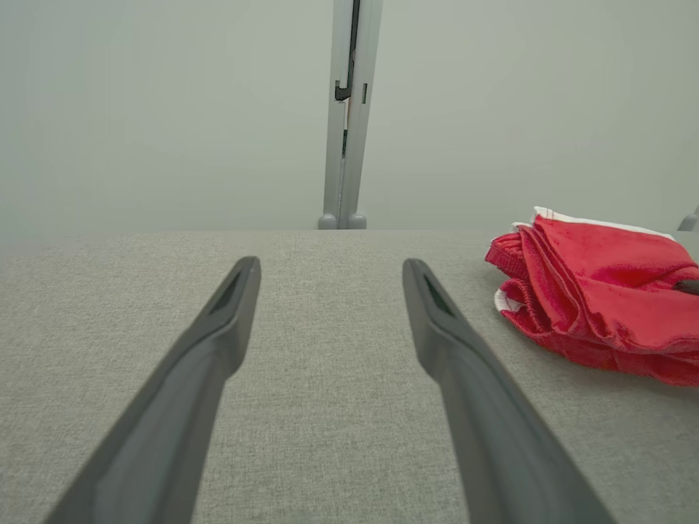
please estimate depth for the surface at [302, 450] Answer: About 7.7 in
please estimate depth for the surface at [3, 368] Answer: About 8.5 in
please estimate depth for the surface at [458, 250] Answer: About 16.0 in
please estimate depth for the surface at [251, 392] Answer: About 8.7 in
please estimate depth for the surface at [12, 311] Answer: About 10.3 in
